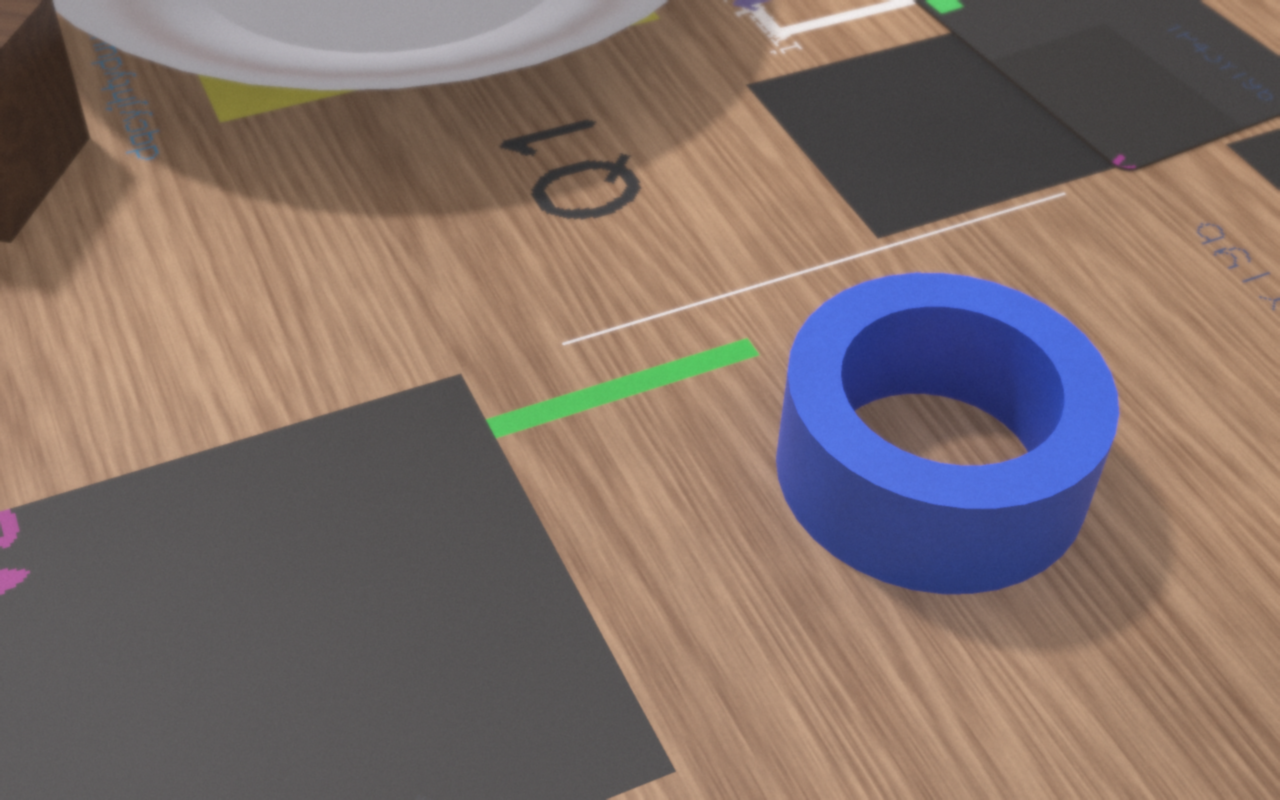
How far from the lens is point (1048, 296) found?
10.61 inches

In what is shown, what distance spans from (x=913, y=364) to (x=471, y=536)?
0.074m

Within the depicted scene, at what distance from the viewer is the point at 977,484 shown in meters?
0.214

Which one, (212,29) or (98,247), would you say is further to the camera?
(212,29)

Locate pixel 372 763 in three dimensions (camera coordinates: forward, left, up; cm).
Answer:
(20.4, 3.4, -4.7)

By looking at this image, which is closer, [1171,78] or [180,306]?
[180,306]

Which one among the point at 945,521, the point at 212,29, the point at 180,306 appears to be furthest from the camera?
the point at 212,29

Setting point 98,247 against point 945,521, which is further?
point 98,247

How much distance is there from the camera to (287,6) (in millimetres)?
312

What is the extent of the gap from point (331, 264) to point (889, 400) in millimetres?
97

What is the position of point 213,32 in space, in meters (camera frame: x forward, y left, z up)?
(0.295, 0.079, 0.068)

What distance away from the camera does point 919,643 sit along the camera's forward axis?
0.219 meters

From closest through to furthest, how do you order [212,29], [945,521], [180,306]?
[945,521]
[180,306]
[212,29]

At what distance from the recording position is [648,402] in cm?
25.0

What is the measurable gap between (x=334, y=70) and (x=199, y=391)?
66 millimetres

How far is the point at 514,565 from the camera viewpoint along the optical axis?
22.7cm

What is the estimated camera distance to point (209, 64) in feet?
0.899

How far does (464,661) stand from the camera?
0.215m

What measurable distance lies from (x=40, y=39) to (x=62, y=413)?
69mm

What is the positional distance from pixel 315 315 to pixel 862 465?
0.321 ft

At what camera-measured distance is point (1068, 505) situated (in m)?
0.218

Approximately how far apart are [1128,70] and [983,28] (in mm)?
30

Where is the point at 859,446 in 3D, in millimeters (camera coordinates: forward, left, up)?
(219, -30, -6)
